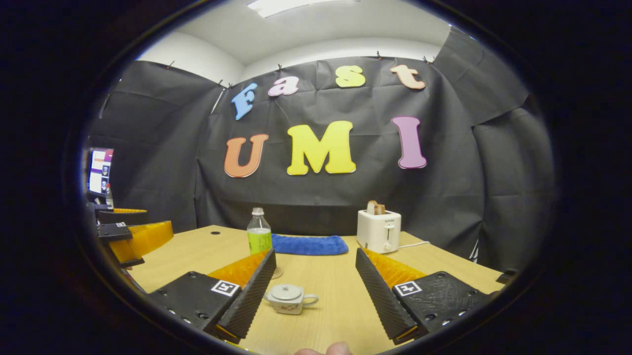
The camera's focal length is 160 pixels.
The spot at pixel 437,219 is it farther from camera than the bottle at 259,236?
yes

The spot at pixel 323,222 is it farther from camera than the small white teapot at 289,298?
yes

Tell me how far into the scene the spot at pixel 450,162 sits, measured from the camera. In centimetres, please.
approx. 59.0 cm

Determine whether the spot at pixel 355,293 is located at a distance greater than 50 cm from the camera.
no

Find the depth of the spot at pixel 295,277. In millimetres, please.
approx. 357 mm

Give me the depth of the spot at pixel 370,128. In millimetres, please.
approx. 747 mm

